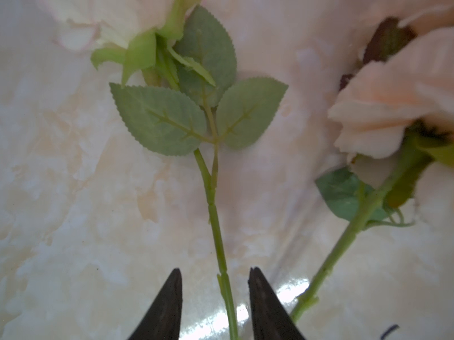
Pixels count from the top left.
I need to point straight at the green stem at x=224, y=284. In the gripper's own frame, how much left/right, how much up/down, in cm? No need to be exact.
1 cm right, then 3 cm down
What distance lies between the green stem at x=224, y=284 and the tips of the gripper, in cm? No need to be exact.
4 cm
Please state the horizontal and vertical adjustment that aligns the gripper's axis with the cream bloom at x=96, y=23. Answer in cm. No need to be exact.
5 cm left, then 11 cm up
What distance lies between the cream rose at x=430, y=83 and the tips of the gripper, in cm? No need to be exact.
11 cm
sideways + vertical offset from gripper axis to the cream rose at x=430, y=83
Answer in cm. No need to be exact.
7 cm right, then 8 cm up
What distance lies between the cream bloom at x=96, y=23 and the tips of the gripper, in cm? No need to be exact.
13 cm
